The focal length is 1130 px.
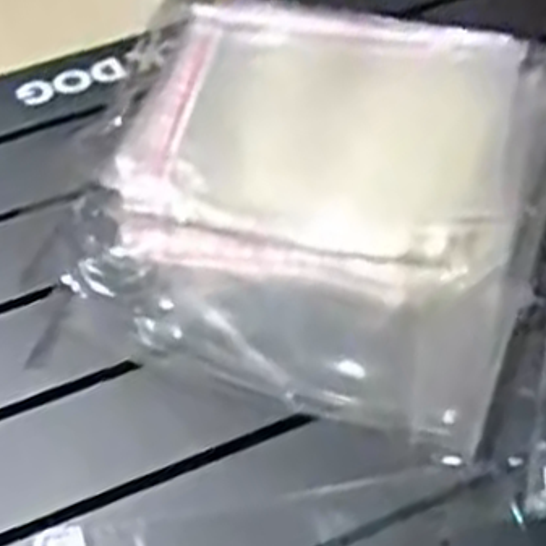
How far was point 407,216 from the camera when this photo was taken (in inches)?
20.60

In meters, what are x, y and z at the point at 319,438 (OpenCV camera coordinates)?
(0.019, 0.065, 0.449)

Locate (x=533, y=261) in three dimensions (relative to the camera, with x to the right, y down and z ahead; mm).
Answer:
(114, -4, 513)

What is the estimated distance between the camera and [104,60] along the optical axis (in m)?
0.63

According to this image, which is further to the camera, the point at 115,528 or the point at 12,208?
the point at 12,208

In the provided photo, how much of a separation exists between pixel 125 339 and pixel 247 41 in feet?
0.73

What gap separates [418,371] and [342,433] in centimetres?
4.3

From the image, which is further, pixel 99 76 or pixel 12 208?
pixel 99 76

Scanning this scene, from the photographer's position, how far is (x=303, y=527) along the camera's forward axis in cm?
42.0

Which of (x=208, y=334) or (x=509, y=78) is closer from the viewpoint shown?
(x=208, y=334)

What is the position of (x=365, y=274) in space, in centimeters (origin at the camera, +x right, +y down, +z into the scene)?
(4.1, 0.1, 50.9)

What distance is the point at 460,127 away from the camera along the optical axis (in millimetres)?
573

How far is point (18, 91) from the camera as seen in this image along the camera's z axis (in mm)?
609

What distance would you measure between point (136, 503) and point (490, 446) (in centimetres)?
13.9

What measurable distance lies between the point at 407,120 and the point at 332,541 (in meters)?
0.24

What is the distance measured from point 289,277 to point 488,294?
8.7 cm

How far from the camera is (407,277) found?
507mm

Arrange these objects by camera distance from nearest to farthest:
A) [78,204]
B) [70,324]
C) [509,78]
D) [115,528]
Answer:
[115,528]
[70,324]
[78,204]
[509,78]

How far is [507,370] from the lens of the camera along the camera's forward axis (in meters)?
0.47

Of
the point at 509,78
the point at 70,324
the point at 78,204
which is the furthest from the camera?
the point at 509,78

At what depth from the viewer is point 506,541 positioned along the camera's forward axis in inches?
16.53

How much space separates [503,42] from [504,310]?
192 mm

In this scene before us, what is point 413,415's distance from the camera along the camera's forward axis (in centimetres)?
45.1
